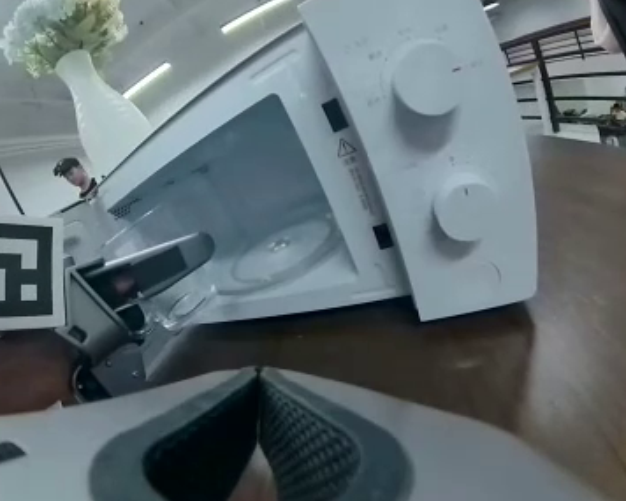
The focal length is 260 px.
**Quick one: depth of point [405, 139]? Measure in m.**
0.152 m

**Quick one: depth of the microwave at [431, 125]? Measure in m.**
0.143 m

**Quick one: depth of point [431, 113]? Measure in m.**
0.128 m

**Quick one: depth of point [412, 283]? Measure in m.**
0.205 m

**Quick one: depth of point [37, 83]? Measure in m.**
2.221 m

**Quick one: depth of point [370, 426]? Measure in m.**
0.069 m

